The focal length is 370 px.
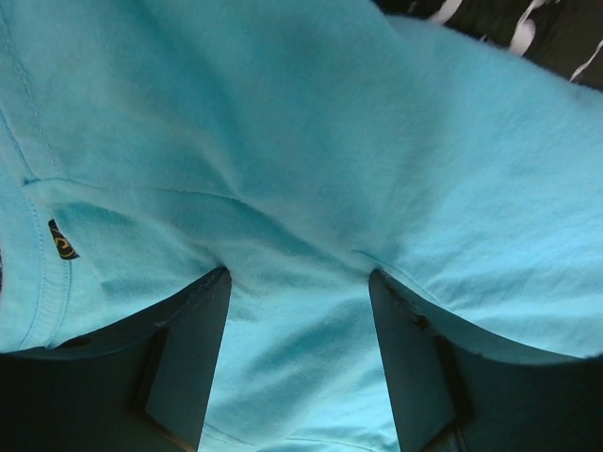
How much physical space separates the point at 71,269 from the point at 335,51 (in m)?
0.125

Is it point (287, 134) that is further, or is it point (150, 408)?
point (287, 134)

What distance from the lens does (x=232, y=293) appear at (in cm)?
15.3

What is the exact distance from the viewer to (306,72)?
4.15 inches

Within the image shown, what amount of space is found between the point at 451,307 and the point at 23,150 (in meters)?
0.175

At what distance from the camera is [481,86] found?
113 millimetres

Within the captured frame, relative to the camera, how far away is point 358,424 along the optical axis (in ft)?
0.791

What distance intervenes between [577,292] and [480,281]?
0.053 m

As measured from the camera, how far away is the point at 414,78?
0.109 metres

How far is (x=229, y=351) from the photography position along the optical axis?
0.599ft

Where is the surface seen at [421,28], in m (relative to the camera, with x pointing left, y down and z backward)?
(-0.033, -0.056, -0.101)

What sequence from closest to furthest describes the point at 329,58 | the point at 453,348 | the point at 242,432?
1. the point at 453,348
2. the point at 329,58
3. the point at 242,432

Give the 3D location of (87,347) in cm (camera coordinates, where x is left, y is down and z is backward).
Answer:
(3.8, 2.1, -6.5)

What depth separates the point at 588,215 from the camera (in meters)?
0.146

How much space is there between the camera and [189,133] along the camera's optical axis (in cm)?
11.2

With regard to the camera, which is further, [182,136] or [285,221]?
[285,221]

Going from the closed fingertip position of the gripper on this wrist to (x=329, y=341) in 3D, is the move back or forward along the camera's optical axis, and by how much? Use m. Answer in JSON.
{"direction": "forward", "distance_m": 0.033}

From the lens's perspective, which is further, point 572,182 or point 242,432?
point 242,432

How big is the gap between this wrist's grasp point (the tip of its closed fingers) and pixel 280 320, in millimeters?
32

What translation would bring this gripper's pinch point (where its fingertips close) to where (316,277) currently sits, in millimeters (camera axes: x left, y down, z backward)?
(-7, 0, -1)

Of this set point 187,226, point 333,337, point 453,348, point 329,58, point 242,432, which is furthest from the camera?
point 242,432

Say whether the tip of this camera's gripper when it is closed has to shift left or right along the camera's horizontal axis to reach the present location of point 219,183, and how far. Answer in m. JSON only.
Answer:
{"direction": "left", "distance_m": 0.026}

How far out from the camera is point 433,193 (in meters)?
0.132

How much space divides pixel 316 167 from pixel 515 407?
88mm

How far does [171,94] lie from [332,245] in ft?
0.249

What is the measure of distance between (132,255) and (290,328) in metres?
0.079

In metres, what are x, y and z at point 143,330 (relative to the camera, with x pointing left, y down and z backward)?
(0.035, 0.022, -0.080)
